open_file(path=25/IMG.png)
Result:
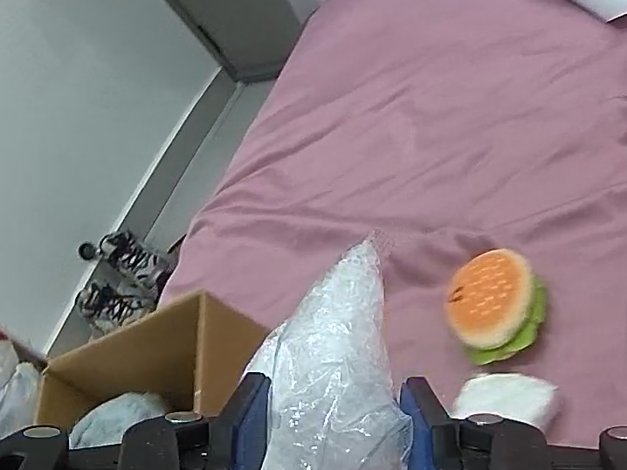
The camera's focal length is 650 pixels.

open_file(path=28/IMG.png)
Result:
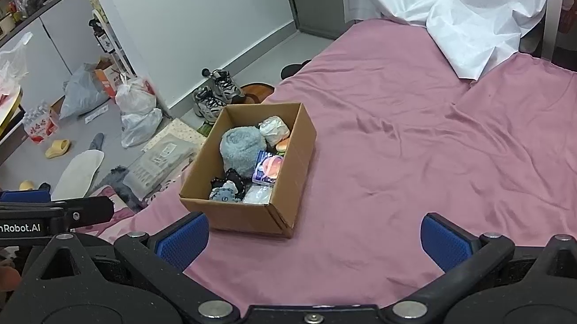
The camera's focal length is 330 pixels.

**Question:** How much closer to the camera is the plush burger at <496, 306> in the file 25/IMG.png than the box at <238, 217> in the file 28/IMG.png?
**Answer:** 125mm

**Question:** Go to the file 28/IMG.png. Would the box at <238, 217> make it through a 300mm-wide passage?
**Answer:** yes

